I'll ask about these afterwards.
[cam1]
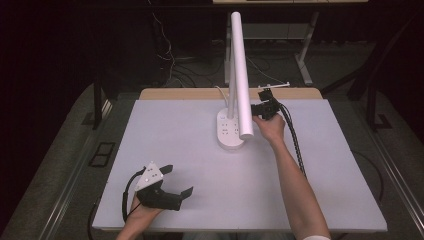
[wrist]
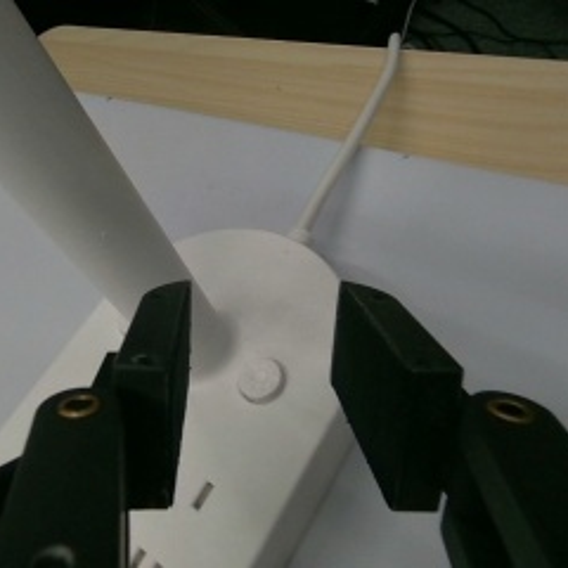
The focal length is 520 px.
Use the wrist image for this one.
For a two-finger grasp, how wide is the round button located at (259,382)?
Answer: approx. 1.3 centimetres
